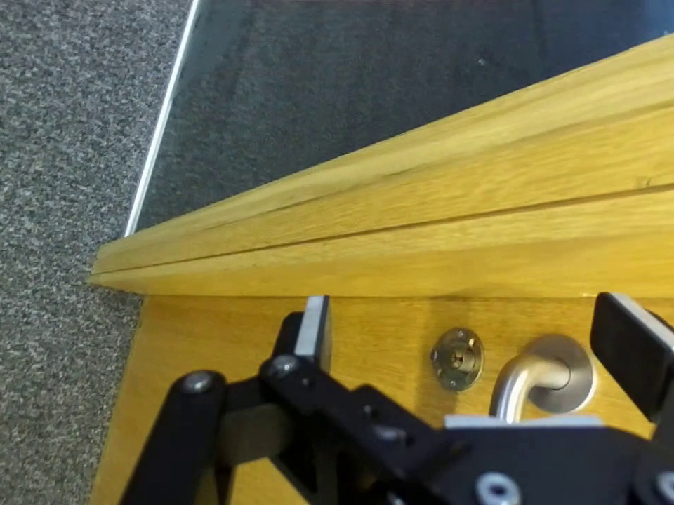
From where this photo was taken, how far away is the point at (77, 43)? Give it in mm.
Answer:
1152
how far away is the point at (90, 430) from the camera in this shot
Give it in mm.
Answer:
1115
How much distance separates the camera from the handle at pixel (519, 381)? Give it in mm.
Answer:
271
the camera and the point at (16, 486) less than 400 millimeters apart?
Answer:
No.
Tell me how far into the scene the point at (206, 261) sits, measured from the camera. Give it in mm.
Answer:
544
For this image, determine the depth of the point at (151, 70). Give it in mm.
Answer:
1240
Which would the camera see as farther away: the point at (345, 219) or the point at (72, 175)?
Answer:
point at (72, 175)
